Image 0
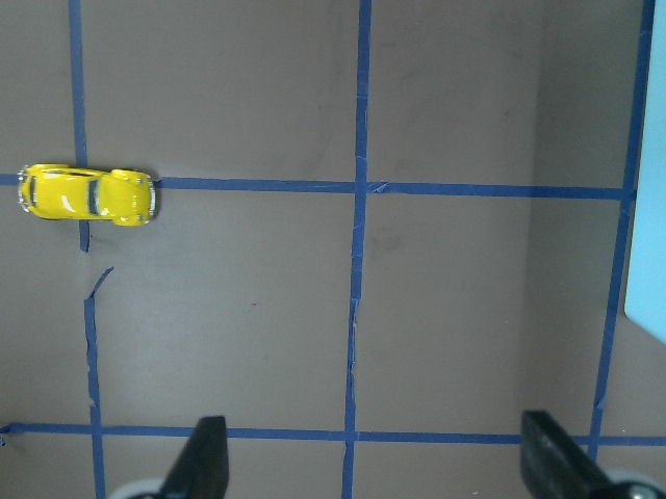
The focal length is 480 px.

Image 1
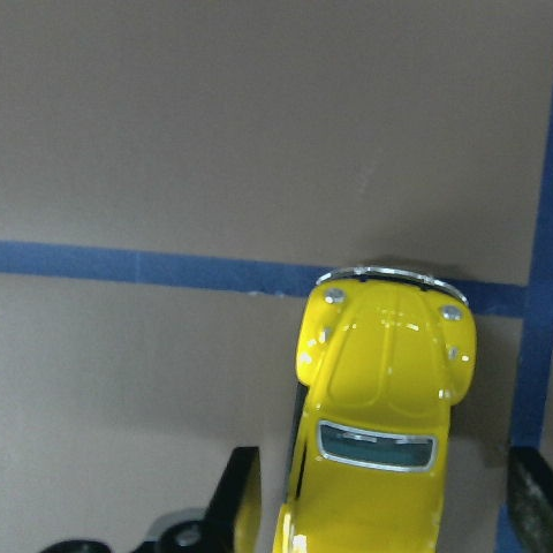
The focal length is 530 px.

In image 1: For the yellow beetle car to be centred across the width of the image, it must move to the left.
